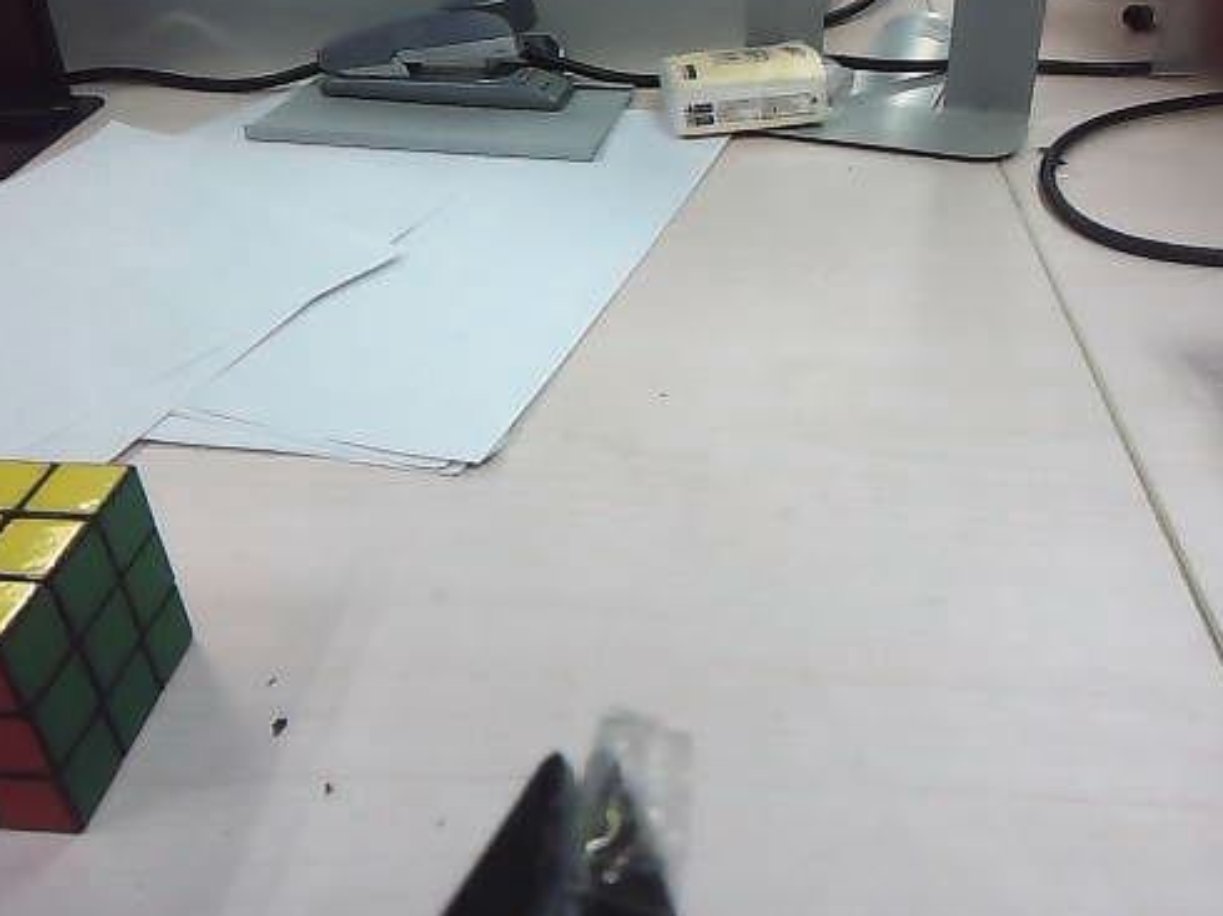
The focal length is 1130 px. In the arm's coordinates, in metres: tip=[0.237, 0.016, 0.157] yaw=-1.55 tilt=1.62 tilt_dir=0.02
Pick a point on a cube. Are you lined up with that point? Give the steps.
Cube: pixel (28, 615)
Going straight down, the gripper lands: below the picture
Offset right in the picture ~ -0.126 m
Offset up in the picture ~ 0.104 m
Picture right, in the arm's axes = (cos(yaw), sin(yaw)) = (cos(-1.55), sin(-1.55)) = (0.021, -1.000)
Picture up, in the arm's axes = (-sin(yaw), cos(yaw)) = (1.000, 0.021)
Move = offset right * picture right + offset up * picture up = -0.126 * (0.021, -1.000) + 0.104 * (1.000, 0.021) = (0.101, 0.128) m
Goal = tip + move = (0.237, 0.016) + (0.101, 0.128) = (0.338, 0.144) m
Length of the move = sqrt(0.101**2 + 0.128**2) = 0.163 m
Lined up (within 0.02 m)? 0.163 >= 0.02, so no
